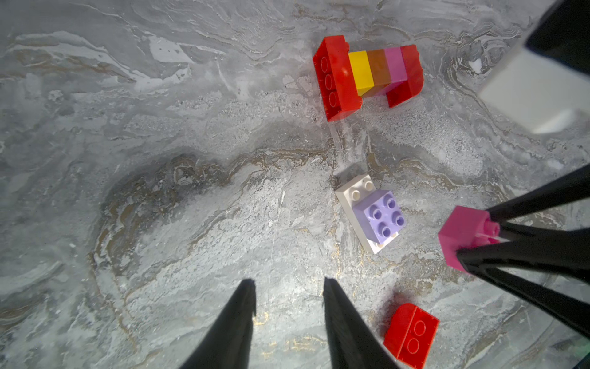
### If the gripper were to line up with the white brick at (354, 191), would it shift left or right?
right

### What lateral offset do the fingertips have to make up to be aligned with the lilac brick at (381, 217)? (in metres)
0.078 right

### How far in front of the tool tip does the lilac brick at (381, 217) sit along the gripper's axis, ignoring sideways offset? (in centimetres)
8.1

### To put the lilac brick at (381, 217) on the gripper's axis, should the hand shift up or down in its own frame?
down

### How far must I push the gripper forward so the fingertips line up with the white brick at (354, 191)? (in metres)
0.101

